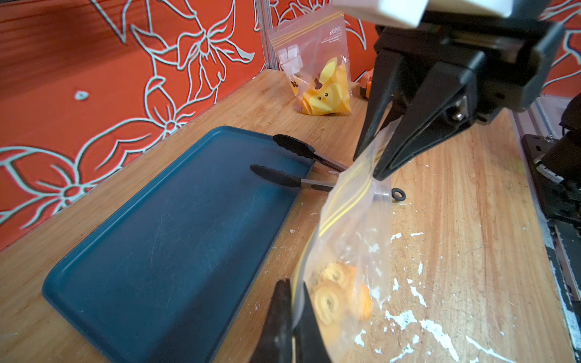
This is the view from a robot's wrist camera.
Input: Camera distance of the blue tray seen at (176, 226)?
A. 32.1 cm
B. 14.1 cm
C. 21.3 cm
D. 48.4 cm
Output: A. 32.1 cm
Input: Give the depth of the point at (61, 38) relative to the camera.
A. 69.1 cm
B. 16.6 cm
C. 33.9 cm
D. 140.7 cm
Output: C. 33.9 cm
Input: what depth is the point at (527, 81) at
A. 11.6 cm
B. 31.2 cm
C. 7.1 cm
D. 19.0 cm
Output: A. 11.6 cm
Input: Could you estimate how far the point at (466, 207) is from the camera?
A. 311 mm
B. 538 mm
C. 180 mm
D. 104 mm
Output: A. 311 mm
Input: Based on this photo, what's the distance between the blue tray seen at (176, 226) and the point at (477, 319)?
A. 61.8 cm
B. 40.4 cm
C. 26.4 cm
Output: B. 40.4 cm
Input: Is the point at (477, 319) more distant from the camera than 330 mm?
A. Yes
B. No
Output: B. No
